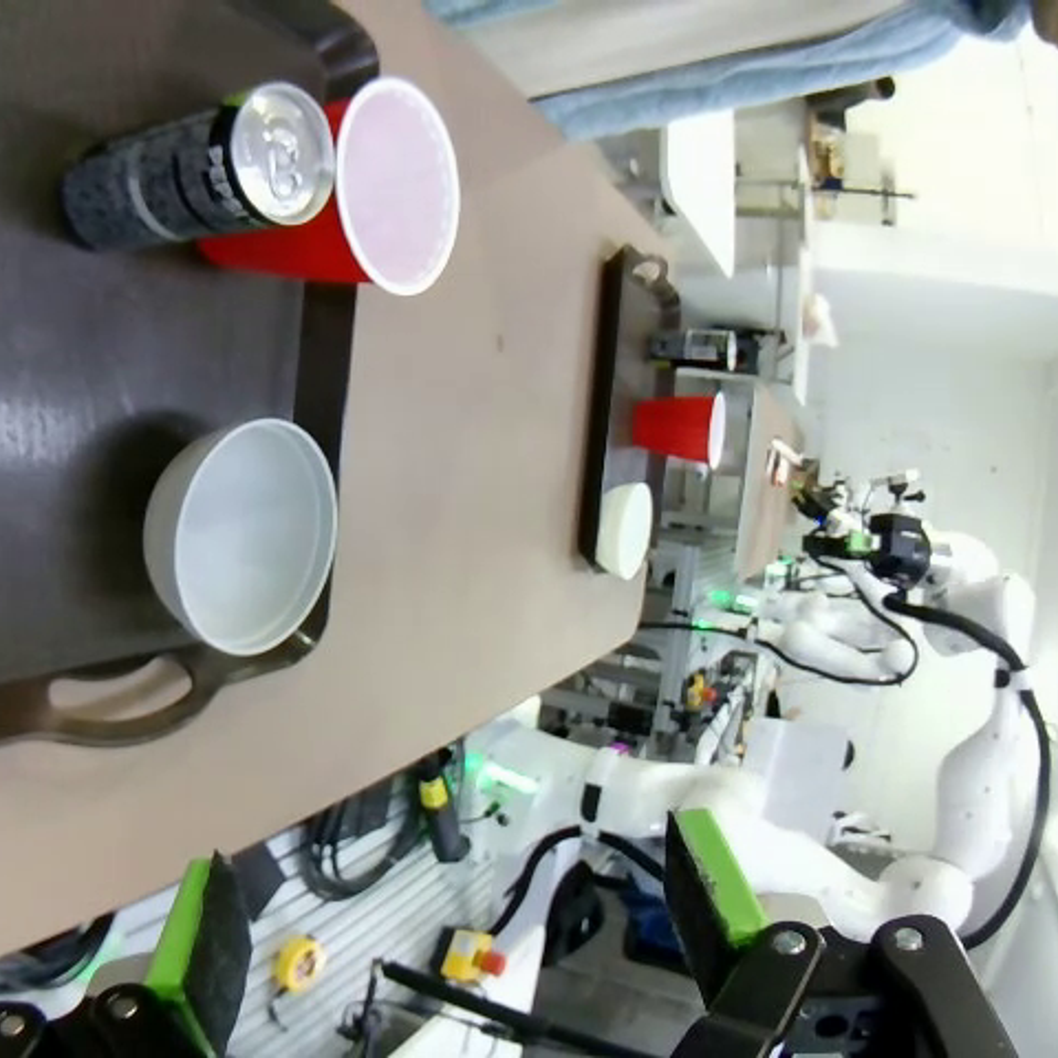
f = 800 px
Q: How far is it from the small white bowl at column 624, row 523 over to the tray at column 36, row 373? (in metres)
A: approximately 0.722 metres
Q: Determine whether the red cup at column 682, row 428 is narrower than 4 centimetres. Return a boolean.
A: false
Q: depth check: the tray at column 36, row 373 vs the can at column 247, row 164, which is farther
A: the tray
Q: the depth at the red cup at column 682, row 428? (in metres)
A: approximately 0.965 metres
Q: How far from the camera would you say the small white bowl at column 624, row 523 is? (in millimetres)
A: approximately 906 millimetres
